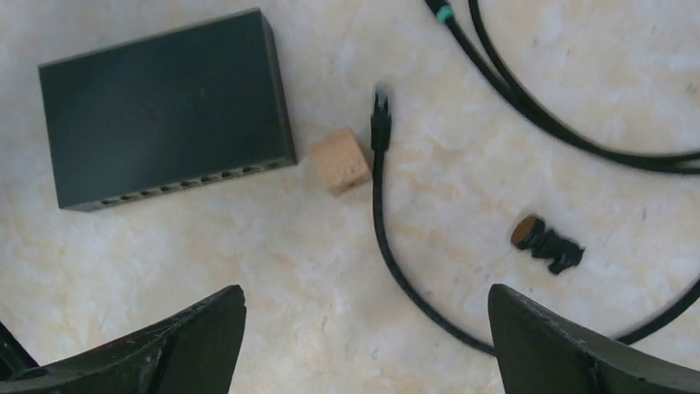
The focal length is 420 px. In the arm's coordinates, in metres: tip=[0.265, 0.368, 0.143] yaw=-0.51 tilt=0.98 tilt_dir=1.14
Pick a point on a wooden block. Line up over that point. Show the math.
Wooden block: at (341, 162)
Where the gripper would land: (390, 287)
Offset right in the image ≈ -0.027 m
Offset up in the image ≈ 0.074 m
Image right, in the arm's axes = (cos(yaw), sin(yaw)) = (cos(-0.51), sin(-0.51)) = (0.873, -0.488)
Image up, in the arm's axes = (-sin(yaw), cos(yaw)) = (0.488, 0.873)
Move = offset right * image right + offset up * image up = -0.027 * (0.873, -0.488) + 0.074 * (0.488, 0.873) = (0.013, 0.078) m
Target = tip + move = (0.265, 0.368) + (0.013, 0.078) = (0.278, 0.446) m
Length of the move = sqrt(0.013^2 + 0.078^2) = 0.079 m
Lined up before moving (within 0.02 m)? 0.079 >= 0.02, so no
